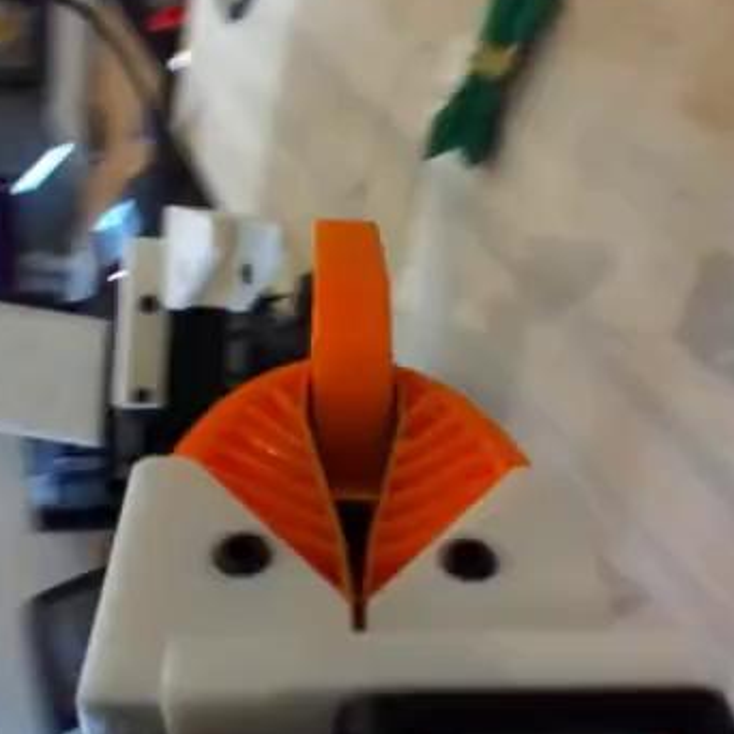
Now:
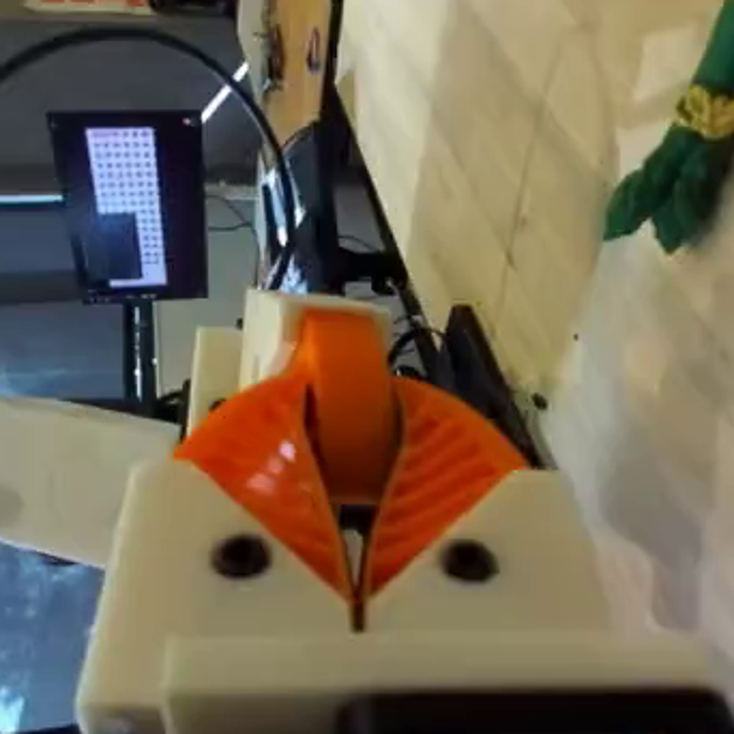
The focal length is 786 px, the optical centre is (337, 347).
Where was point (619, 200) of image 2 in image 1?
[430, 132]
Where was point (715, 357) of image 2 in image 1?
[505, 238]
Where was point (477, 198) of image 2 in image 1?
[318, 184]
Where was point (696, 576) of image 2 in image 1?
[501, 404]
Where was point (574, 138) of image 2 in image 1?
[397, 115]
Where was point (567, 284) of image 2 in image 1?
[396, 226]
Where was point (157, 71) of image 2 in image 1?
out of view
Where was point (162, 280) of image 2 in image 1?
out of view
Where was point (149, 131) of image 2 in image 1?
out of view
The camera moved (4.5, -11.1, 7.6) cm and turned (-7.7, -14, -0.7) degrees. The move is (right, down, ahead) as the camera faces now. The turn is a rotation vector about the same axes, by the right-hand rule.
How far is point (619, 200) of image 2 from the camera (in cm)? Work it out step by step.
Same point in image 1: (430, 132)
Lens distortion: small
Corrected for the turn = (430, 132) rotated by (7.7, 14, 0.7) degrees = (649, -3)
Shift in y = -3 - 200 = -203 px
Pixels from centre = -3 - 347 = -350 px
Depth = (focal length * move down - pixels from centre * move ahead) / shift = (786 * (-11.1) - (-350) * 7.6) / (-203) = (-8724.6 - (-2660)) / (-203) = -6064.6 / (-203) = 29.9 cm
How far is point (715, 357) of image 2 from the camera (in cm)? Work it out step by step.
Same point in image 1: (505, 238)
Lens distortion: small
Corrected for the turn = (505, 238) rotated by (7.7, 14, 0.7) degrees = (733, 116)
Shift in y = 116 - 357 = -241 px
Pixels from centre = 116 - 347 = -231 px
Depth = (focal length * move down - pixels from centre * move ahead) / shift = (786 * (-11.1) - (-231) * 7.6) / (-241) = (-8724.6 - (-1755.6)) / (-241) = -6969 / (-241) = 28.9 cm
